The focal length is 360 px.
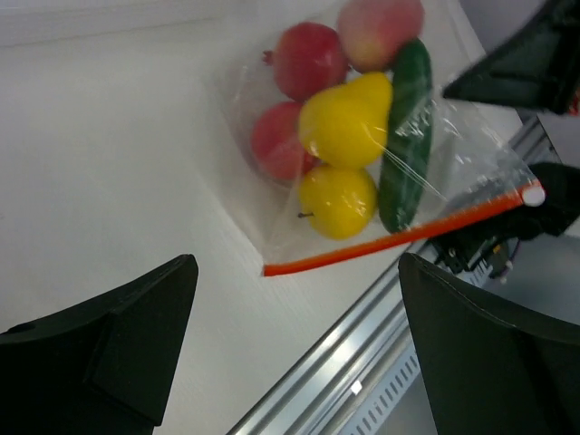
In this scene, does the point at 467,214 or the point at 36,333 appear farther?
the point at 467,214

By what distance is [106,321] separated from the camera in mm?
82

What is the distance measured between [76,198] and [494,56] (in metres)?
0.37

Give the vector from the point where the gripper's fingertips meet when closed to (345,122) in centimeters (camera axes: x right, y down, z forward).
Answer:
(4.1, -9.8, 14.2)

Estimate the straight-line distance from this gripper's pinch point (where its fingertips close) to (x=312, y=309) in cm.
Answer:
26.8

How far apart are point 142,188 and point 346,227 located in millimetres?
197

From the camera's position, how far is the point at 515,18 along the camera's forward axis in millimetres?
623

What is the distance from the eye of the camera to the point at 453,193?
317 mm

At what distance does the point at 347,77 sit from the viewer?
1.122 ft

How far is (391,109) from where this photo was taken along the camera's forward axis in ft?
1.03

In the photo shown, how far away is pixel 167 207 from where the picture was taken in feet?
1.12

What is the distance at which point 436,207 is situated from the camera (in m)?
0.32

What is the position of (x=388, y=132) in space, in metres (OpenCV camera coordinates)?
(0.082, -0.075, 0.310)

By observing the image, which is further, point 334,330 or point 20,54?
point 334,330

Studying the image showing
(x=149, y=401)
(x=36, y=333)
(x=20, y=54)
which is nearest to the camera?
(x=36, y=333)

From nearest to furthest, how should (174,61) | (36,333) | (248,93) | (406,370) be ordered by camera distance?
(36,333) < (174,61) < (248,93) < (406,370)

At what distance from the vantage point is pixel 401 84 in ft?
1.02

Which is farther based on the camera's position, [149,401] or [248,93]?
[248,93]

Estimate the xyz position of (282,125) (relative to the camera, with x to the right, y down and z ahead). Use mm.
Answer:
(-12, -89, 340)

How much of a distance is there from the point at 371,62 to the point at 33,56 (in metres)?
0.30

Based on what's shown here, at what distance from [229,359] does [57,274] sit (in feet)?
0.57

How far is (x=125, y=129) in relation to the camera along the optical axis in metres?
0.33

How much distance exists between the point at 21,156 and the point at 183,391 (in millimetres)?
247

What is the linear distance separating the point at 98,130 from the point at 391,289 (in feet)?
1.25

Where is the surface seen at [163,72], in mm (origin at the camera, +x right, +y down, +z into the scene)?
(-133, -148, 358)

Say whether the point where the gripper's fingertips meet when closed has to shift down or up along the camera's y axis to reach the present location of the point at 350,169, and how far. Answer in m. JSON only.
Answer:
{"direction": "up", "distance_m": 0.065}

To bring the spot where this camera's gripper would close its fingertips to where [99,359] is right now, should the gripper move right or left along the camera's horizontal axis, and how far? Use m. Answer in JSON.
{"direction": "left", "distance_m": 0.045}
